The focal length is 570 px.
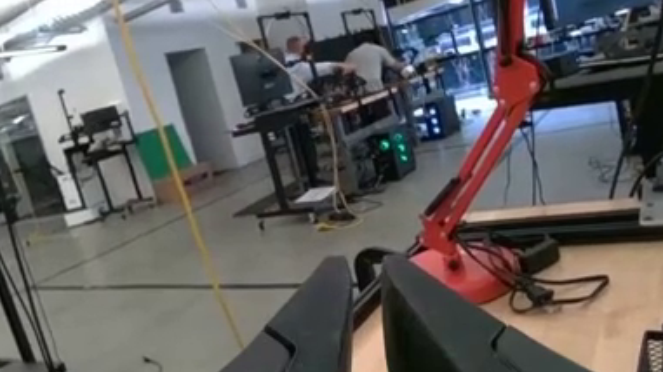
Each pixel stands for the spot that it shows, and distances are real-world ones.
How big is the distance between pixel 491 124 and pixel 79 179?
6.031 meters

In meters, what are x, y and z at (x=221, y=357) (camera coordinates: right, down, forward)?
(-0.525, 0.814, 2.667)

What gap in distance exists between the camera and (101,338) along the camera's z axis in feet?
10.679

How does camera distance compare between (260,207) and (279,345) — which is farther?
(260,207)

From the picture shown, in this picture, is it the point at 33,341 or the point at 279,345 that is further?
the point at 33,341

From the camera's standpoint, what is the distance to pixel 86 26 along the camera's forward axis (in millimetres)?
5682

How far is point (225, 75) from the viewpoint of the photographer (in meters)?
6.073

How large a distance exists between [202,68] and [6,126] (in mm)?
2065

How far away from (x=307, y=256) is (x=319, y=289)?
376.4cm

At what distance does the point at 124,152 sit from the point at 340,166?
2.558 meters

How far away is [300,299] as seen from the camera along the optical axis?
0.085m

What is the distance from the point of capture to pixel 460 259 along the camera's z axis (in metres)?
0.669

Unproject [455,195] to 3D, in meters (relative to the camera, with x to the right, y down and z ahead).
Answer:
(0.137, 0.011, 0.637)

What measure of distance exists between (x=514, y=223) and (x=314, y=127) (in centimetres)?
419.2

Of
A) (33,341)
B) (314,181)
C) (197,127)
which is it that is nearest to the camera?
(33,341)

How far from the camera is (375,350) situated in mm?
596

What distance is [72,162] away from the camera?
5782mm

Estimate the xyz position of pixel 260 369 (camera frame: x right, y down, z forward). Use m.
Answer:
(-0.008, 0.021, 0.065)

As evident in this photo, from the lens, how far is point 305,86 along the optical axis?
4.781 metres

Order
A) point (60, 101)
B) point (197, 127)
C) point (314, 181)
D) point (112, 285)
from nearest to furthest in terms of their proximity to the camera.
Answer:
point (112, 285) < point (314, 181) < point (60, 101) < point (197, 127)

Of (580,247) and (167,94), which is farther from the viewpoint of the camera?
(167,94)

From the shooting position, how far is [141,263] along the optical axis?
459.9 cm

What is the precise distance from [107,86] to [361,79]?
277.4 centimetres
